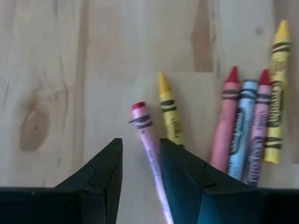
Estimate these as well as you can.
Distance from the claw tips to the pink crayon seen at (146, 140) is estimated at 0.4 in.
